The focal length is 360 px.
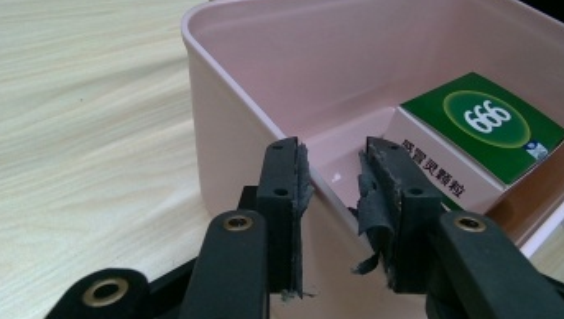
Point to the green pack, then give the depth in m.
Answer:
[482, 124], 0.207 m

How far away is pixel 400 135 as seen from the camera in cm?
21.7

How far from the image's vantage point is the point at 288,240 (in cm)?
7.6

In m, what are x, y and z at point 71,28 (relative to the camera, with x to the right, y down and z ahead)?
(-0.207, -0.129, 0.359)

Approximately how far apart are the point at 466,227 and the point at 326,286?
0.057 metres

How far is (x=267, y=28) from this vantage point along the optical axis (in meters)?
0.196

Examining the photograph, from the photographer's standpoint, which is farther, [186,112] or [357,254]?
[186,112]

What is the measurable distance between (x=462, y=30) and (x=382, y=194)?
23.2 centimetres

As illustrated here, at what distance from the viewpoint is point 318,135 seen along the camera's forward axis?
0.289 meters

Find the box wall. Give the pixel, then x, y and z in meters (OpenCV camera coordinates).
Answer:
(235, 110), at (-0.016, -0.017, 0.123)

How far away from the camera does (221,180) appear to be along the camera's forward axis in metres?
0.188

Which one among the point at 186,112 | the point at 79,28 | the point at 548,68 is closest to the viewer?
the point at 548,68

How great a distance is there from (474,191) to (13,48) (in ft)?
1.271

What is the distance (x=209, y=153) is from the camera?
18.7cm

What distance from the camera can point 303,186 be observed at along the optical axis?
0.291 ft

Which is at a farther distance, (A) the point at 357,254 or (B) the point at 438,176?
(B) the point at 438,176

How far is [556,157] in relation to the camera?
22.8cm

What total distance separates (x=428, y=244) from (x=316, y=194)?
30mm

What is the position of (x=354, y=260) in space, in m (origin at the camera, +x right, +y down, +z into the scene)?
(0.018, 0.025, 0.088)
